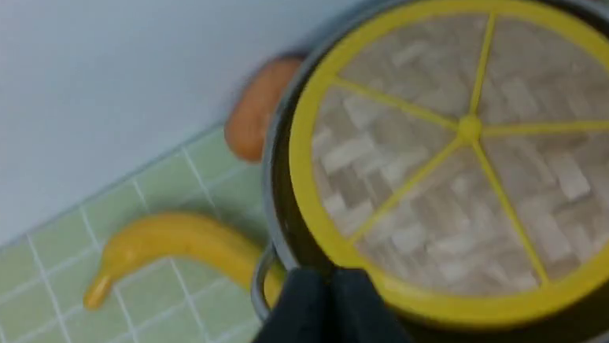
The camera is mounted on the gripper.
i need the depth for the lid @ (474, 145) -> Approx. 41.3 cm
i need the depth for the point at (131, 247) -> Approx. 52.1 cm
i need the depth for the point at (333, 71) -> Approx. 46.0 cm
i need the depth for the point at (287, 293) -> Approx. 10.5 cm
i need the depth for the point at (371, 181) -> Approx. 42.8 cm
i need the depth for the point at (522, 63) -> Approx. 42.8 cm
